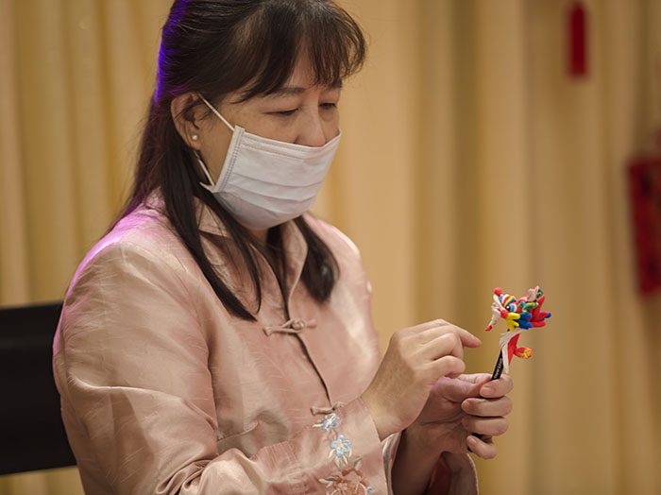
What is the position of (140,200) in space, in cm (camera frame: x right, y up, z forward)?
(-32, 8, 251)

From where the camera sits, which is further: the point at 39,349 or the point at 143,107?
the point at 143,107

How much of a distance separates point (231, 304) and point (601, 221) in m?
2.97

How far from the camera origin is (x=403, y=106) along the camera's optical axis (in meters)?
4.79

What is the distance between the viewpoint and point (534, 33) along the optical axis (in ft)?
16.5

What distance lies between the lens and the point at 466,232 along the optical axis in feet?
16.6

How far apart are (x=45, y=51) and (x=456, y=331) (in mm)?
2246

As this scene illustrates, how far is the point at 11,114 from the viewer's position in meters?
3.98

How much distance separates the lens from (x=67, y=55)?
13.6 ft

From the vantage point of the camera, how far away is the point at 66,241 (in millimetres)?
4191

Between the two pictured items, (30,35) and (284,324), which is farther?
(30,35)

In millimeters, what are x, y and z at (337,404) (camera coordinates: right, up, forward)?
(12, -256, 2453)

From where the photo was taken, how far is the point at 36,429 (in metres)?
2.68

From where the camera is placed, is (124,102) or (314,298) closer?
(314,298)

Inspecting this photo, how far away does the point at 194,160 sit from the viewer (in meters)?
2.47

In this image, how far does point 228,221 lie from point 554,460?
2.94 metres

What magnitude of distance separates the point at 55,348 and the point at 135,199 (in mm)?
391

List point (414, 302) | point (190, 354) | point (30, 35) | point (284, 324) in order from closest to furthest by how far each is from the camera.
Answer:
point (190, 354) → point (284, 324) → point (30, 35) → point (414, 302)

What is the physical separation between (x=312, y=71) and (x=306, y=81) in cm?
2

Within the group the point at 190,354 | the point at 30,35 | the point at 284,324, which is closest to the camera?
the point at 190,354

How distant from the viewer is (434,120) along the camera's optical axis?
16.1 feet

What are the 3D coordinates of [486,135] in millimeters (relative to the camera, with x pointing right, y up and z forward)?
(501, 359, 4836)

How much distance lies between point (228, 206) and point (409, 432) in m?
0.49
